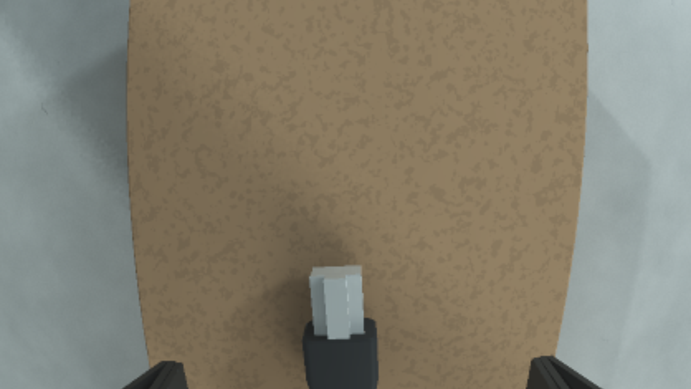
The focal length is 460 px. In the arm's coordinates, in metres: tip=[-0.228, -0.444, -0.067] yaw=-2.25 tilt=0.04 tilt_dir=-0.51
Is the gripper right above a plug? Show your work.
Plug: at (339, 338)
Spot straight below the gripper: (357, 332)
Error right in the picture ~ -0.004 m
Error up in the picture ~ 0.000 m
Picture right, in the arm's axes = (cos(yaw), sin(yaw)) = (cos(-2.25), sin(-2.25)) = (-0.628, -0.778)
Picture up, in the arm's axes = (-sin(yaw), cos(yaw)) = (0.778, -0.628)
Move = error right * picture right + error up * picture up = -0.004 * (-0.628, -0.778) + 0.000 * (0.778, -0.628) = (0.003, 0.003) m
New position = tip + move = (-0.228, -0.444) + (0.003, 0.003) = (-0.225, -0.441) m
Length of the move = sqrt(0.003**2 + 0.003**2) = 0.004 m
Lined up (within 0.02 m)? 0.004 < 0.02, so yes
